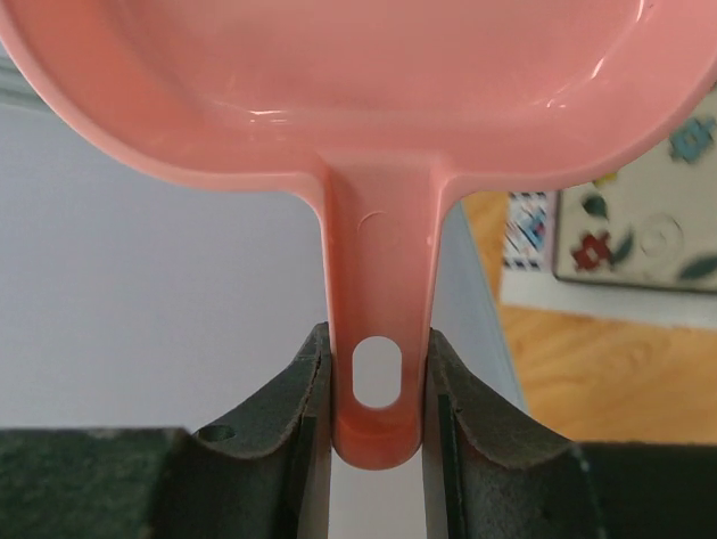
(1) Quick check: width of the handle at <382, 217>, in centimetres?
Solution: ~2 cm
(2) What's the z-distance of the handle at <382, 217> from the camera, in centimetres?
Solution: ~11 cm
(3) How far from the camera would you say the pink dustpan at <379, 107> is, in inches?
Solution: ~5 in
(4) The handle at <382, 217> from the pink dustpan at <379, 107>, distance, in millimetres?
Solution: ~31 mm
